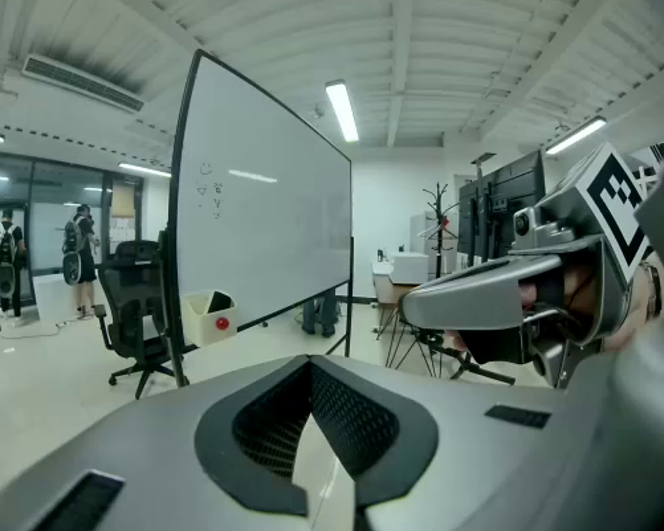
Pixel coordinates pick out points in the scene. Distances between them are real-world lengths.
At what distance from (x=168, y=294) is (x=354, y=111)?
3116mm

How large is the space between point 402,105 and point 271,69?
5.908 ft

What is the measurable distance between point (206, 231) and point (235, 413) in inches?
20.97

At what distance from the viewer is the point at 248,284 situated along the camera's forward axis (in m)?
0.621

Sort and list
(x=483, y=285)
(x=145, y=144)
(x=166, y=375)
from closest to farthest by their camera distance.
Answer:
(x=483, y=285) → (x=166, y=375) → (x=145, y=144)

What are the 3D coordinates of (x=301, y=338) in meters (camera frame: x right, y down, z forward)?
(-0.331, 0.820, 2.157)

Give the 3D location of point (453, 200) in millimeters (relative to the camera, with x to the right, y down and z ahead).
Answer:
(2004, -1028, 2938)

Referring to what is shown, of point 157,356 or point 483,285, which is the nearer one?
point 483,285

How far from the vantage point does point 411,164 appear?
10.248 feet

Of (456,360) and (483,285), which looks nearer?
(483,285)

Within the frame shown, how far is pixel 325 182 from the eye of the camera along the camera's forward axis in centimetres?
104.3

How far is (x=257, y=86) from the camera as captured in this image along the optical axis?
0.537 meters

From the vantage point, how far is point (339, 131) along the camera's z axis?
292.1 centimetres

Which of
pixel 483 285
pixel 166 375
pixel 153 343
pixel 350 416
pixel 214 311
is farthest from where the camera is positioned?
pixel 166 375

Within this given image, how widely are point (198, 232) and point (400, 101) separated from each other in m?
2.678

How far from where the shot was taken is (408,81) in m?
1.719

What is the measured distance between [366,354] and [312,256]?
1.402 meters

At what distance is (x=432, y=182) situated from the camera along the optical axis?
3.059 metres

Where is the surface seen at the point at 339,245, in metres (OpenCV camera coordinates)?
(0.051, -0.127, 1.267)

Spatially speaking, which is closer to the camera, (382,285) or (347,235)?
(347,235)

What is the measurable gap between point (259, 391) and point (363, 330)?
2.513 meters

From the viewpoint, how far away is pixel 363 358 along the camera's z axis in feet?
6.052

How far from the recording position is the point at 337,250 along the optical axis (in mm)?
1238
